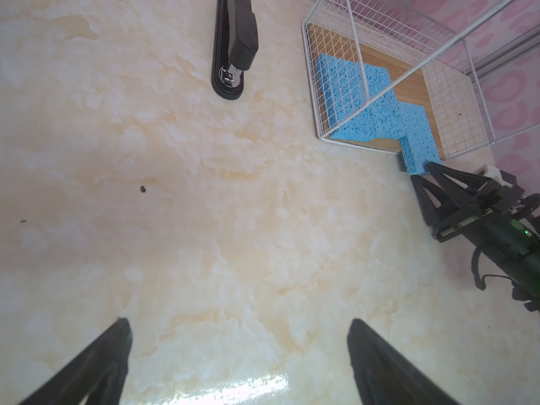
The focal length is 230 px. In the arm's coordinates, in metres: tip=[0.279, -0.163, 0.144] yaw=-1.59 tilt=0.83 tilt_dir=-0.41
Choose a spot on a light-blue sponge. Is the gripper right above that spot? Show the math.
Light-blue sponge: pixel (391, 120)
Where the gripper would land: (180, 301)
Gap right in the picture ≈ 0.312 m
Gap up in the picture ≈ 0.244 m
Picture right, in the arm's axes = (cos(yaw), sin(yaw)) = (cos(-1.59), sin(-1.59)) = (-0.019, -1.000)
Picture up, in the arm's axes = (-sin(yaw), cos(yaw)) = (1.000, -0.019)
Move = gap right × picture right + gap up × picture up = 0.312 × (-0.019, -1.000) + 0.244 × (1.000, -0.019) = (0.238, -0.317) m
New position = tip + move = (0.279, -0.163) + (0.238, -0.317) = (0.517, -0.480) m
Distance to move = √(0.238² + (-0.317)²) = 0.396 m
Lined up (within 0.02 m)? 0.396 ≥ 0.02, so no
